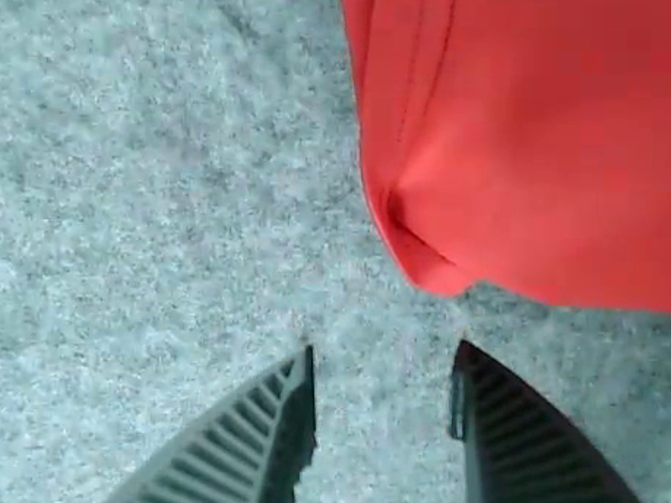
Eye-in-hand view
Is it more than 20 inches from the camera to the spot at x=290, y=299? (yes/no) No
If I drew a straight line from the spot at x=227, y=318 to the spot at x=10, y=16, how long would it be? Estimated: 3.9 inches.
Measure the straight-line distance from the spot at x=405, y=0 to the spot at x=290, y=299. Approximately 3.6 inches.
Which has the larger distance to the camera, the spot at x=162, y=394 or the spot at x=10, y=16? the spot at x=162, y=394
